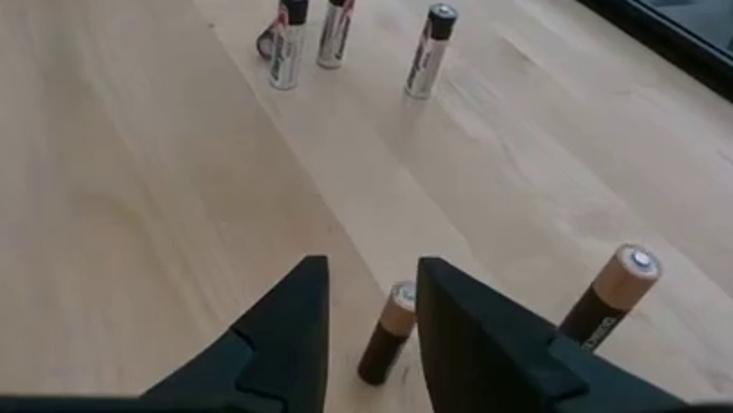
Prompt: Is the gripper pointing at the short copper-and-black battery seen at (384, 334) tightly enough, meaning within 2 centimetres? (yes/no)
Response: No

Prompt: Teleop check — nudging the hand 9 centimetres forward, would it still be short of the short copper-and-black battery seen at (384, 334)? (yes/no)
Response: No

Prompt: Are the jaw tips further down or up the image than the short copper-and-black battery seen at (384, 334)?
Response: Up

